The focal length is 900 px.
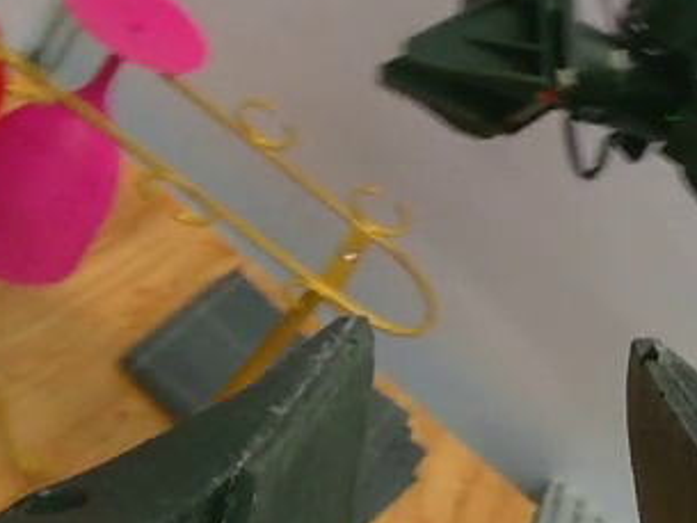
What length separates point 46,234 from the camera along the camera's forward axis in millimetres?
517

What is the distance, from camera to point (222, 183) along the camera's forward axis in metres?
1.005

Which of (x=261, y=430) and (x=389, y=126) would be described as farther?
(x=389, y=126)

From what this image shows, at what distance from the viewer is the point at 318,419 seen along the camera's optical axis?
0.365 ft

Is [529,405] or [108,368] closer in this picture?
[108,368]

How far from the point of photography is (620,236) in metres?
0.858

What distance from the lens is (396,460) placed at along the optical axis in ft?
2.793

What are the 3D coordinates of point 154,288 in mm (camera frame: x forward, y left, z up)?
(853, 173, -24)

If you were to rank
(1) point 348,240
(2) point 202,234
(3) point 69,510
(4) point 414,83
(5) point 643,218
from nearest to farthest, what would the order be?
(3) point 69,510
(1) point 348,240
(4) point 414,83
(5) point 643,218
(2) point 202,234

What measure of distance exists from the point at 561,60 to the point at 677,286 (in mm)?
447

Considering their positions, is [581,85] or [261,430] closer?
[261,430]

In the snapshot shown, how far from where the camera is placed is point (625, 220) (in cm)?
85.1

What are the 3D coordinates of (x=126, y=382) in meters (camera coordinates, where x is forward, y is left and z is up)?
(0.762, 0.175, -0.097)

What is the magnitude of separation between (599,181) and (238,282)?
36.2 cm

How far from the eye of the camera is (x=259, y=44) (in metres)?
0.924

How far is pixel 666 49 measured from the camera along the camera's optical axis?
1.715ft

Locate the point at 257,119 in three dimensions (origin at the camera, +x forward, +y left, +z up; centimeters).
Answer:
(95.8, 9.3, 14.9)

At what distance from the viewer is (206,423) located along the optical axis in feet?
0.328

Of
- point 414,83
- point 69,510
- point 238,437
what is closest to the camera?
point 69,510

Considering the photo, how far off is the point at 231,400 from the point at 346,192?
85.2 cm

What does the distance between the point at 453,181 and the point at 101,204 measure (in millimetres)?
453

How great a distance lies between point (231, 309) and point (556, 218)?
32.5cm

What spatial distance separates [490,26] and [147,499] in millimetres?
444
